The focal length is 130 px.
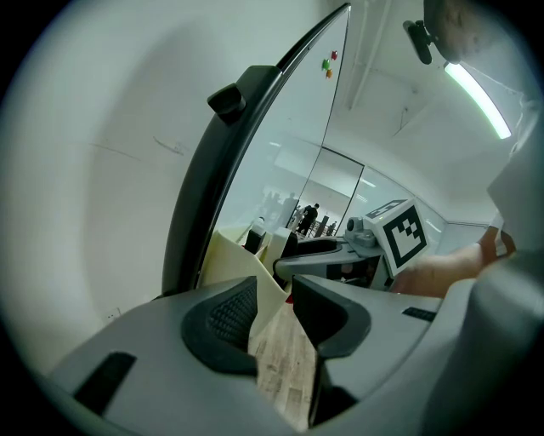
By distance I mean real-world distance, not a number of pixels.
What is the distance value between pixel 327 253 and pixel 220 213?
0.429 feet

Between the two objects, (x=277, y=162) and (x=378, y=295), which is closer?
(x=378, y=295)

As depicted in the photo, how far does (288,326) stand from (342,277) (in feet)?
4.36

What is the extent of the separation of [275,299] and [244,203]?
0.412 feet

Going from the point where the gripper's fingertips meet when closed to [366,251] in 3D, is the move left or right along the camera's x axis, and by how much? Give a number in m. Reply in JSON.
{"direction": "right", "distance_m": 0.095}

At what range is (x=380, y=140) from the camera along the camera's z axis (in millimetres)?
1750

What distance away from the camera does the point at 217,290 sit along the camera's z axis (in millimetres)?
67

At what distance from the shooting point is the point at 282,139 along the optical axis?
0.20 metres

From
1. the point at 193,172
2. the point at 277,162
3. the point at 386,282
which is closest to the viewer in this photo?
the point at 193,172

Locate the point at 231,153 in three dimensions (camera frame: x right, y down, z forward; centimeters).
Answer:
(-3.1, -4.7, 8.9)

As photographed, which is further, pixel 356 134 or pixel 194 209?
pixel 356 134

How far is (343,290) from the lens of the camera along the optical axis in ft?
0.20

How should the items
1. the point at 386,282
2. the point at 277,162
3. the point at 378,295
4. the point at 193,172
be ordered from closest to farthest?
the point at 378,295 < the point at 193,172 < the point at 386,282 < the point at 277,162

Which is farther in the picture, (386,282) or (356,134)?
(356,134)

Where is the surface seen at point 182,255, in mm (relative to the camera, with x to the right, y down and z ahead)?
(-79, 35, 97)

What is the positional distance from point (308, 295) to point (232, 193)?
120 millimetres

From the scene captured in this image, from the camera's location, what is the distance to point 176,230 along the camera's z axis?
0.306ft

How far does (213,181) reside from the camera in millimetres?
90

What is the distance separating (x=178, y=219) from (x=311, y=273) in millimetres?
142

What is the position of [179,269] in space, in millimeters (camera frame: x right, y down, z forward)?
(-86, 50, 99)

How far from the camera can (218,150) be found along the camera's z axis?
3.38 inches

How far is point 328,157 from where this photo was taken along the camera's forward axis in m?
2.12

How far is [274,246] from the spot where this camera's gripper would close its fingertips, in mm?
52

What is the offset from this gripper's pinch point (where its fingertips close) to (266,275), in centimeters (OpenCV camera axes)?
(-1.4, 0.5, 0.8)

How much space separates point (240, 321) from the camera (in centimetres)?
6.9

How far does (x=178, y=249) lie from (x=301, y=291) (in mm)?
105

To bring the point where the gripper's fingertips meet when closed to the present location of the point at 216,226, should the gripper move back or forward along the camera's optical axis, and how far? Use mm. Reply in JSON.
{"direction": "forward", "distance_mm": 25}
